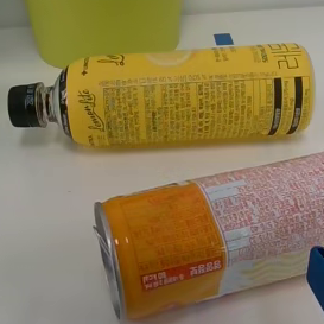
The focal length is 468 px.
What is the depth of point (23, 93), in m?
0.325
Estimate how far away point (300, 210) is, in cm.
19.7
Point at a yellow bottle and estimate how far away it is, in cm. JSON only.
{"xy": [182, 95], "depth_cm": 30.1}
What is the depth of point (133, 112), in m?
0.304
